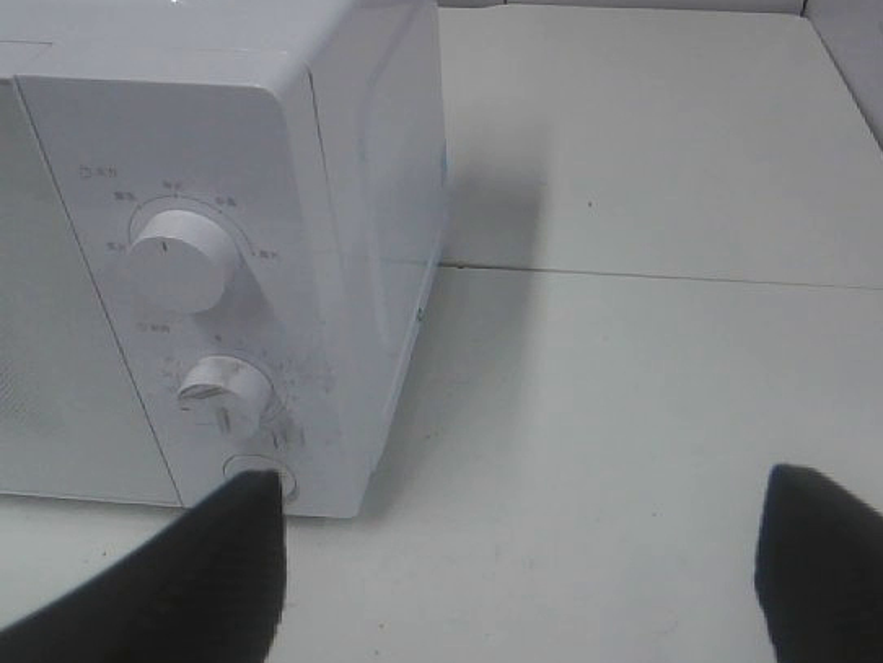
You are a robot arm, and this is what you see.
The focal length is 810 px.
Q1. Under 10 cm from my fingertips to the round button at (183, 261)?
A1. No.

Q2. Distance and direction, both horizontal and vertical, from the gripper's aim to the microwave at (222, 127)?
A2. Left by 9.9 cm and up by 3.2 cm.

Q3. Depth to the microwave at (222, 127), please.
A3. 28.2 cm.

